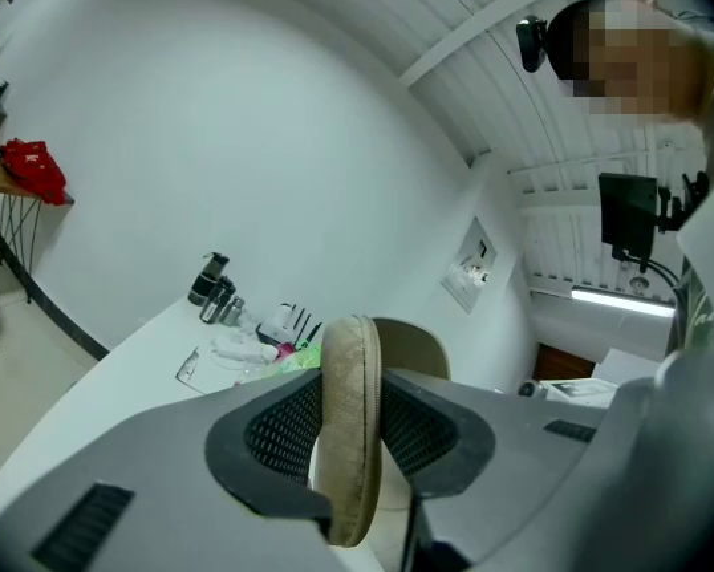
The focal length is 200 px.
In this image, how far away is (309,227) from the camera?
1.04m

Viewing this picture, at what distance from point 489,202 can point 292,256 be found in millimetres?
1517

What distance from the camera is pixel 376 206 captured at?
1178 millimetres

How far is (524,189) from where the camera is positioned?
150.5 cm

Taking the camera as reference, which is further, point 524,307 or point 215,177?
point 524,307

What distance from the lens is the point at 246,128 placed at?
0.78 m

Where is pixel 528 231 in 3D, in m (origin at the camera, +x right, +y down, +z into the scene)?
(2.006, -0.600, 1.897)

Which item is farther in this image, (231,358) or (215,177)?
(215,177)

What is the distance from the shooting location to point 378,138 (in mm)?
1094

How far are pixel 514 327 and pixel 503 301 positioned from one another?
702 millimetres

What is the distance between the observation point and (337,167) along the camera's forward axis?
103.1cm

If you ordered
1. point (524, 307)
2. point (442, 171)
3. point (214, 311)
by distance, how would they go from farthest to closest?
point (524, 307) > point (442, 171) > point (214, 311)

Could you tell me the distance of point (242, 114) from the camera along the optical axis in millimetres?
747

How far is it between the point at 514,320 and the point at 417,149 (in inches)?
103.53

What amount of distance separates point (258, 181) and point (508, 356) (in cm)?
371.5

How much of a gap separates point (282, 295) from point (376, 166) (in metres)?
0.96

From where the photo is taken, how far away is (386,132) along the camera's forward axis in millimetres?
1108

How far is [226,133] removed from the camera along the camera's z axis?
0.74 metres

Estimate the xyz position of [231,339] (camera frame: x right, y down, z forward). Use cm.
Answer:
(-47.7, 21.0, 68.1)

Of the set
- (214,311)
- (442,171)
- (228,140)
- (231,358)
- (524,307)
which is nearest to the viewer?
(231,358)

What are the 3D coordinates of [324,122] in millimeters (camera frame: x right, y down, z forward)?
(-178, -937, 937)

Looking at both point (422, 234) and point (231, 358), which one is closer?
point (231, 358)

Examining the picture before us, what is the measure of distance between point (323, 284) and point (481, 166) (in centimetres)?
163.6
